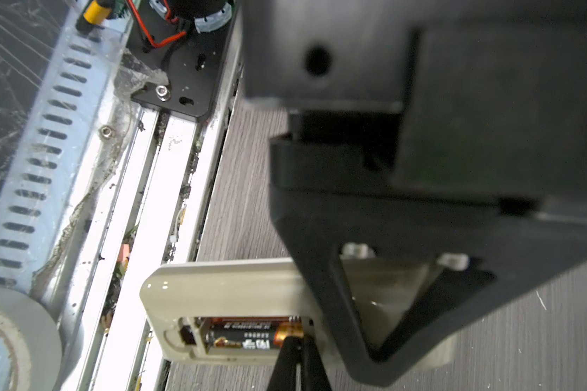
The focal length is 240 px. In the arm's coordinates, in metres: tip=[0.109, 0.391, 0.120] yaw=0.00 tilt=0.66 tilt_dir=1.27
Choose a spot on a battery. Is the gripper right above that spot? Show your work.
Battery: pixel (234, 332)
Where the gripper would land: (268, 298)
Error right in the image: about -0.025 m
Error up in the image: about 0.003 m
Image right, in the arm's axes = (cos(yaw), sin(yaw)) = (cos(0.00), sin(0.00)) = (1.000, 0.000)
Image up, in the arm's axes = (-sin(yaw), cos(yaw)) = (0.000, 1.000)
Move = error right * image right + error up * image up = -0.025 * (1.000, 0.000) + 0.003 * (0.000, 1.000) = (-0.025, 0.003) m
Goal = tip + move = (0.109, 0.391) + (-0.025, 0.003) = (0.084, 0.394) m
Length of the move = sqrt((-0.025)^2 + 0.003^2) = 0.025 m
Lined up (within 0.02 m)? 0.025 >= 0.02, so no
